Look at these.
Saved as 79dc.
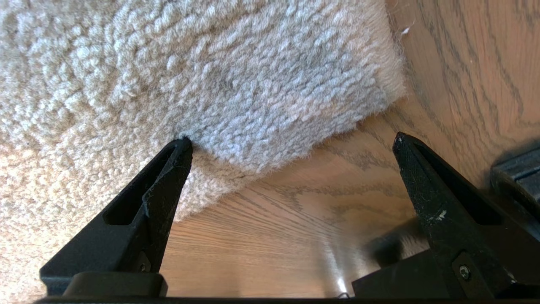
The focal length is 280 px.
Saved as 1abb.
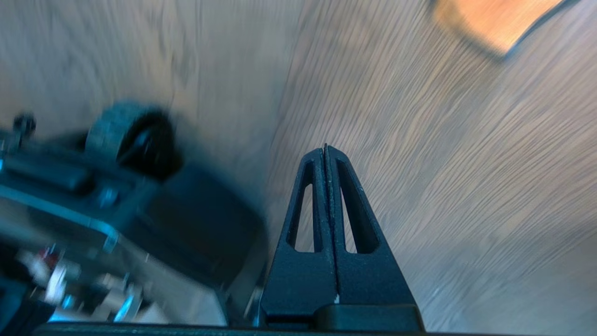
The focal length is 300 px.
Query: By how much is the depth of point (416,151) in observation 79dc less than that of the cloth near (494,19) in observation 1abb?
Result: 19.0 centimetres.
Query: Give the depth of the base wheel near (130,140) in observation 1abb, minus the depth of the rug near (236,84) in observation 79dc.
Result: 32.6 centimetres.
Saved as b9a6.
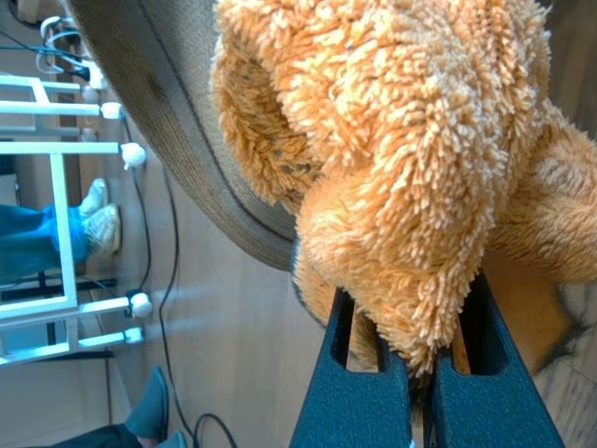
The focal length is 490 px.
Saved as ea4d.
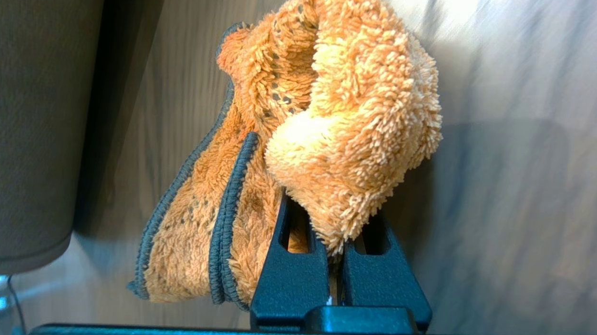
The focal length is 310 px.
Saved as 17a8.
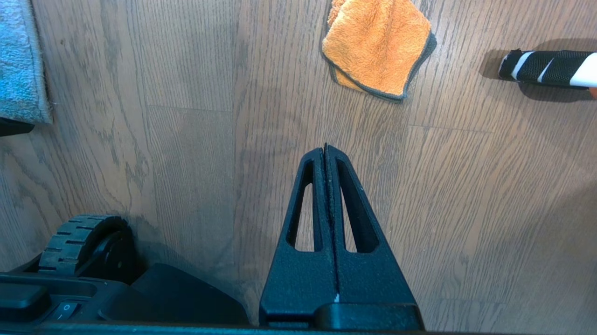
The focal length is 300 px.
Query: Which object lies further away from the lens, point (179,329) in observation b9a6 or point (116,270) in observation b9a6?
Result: Point (116,270) in observation b9a6.
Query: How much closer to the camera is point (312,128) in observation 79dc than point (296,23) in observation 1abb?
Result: 24.2 centimetres.
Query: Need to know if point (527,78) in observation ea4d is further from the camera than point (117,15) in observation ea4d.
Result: Nope.
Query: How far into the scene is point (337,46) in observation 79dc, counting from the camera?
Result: 9.7 centimetres.
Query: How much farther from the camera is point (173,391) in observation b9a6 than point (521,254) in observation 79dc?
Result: 100.9 centimetres.
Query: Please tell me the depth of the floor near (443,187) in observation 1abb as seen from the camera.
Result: 45.7 centimetres.
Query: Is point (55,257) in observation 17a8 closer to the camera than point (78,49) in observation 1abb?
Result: Yep.
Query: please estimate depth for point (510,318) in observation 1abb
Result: 60.4 centimetres.
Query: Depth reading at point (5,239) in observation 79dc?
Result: 16.3 centimetres.
